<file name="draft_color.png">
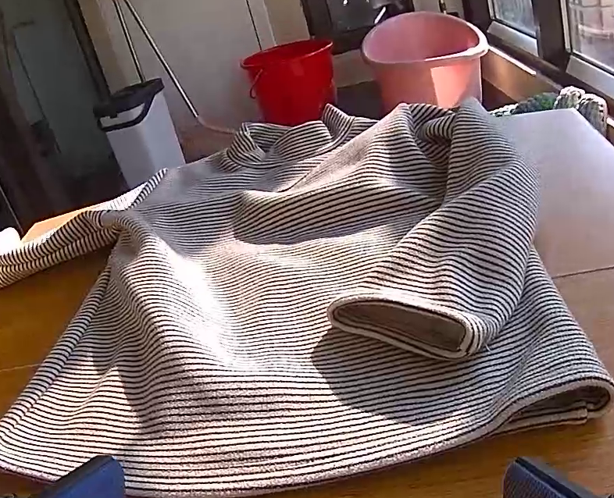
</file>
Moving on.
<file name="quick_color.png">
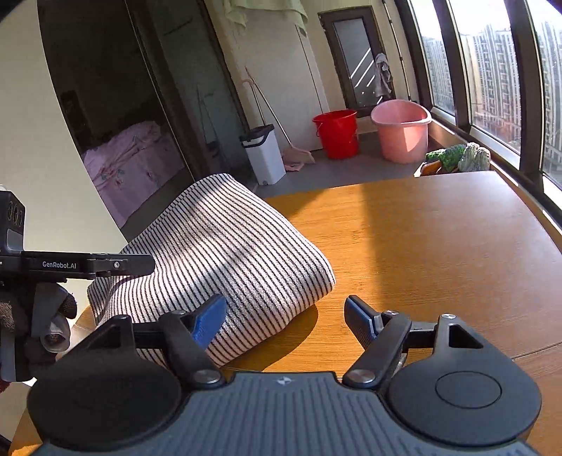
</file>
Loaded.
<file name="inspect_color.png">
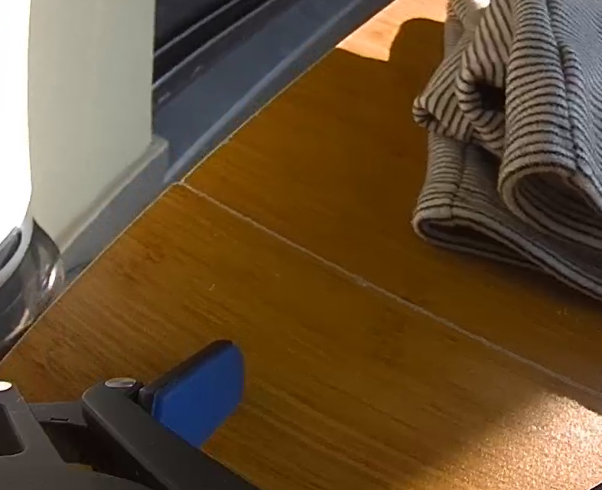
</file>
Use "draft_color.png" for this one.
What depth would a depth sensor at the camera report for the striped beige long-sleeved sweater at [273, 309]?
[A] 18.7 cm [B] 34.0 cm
B
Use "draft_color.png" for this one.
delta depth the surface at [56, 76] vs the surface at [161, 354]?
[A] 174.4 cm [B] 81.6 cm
A
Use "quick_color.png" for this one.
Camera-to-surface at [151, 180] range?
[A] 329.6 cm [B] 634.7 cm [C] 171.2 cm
C
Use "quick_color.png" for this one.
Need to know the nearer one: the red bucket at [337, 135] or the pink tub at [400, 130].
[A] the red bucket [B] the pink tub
B
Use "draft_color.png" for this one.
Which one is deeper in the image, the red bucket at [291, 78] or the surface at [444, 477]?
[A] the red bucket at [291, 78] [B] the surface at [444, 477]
A
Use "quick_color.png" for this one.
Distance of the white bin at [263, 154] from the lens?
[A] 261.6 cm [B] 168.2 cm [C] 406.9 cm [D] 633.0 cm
B
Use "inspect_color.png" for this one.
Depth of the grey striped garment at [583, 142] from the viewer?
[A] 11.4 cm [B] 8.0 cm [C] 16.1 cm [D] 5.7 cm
C
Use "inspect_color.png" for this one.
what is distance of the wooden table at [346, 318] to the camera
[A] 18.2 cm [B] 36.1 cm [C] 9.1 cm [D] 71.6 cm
A
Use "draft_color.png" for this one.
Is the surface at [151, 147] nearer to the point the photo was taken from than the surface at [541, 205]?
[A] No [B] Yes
A
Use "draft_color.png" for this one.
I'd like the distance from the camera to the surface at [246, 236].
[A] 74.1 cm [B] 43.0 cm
B
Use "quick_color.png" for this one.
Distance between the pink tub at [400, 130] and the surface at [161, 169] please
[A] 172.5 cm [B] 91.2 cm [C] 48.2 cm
A
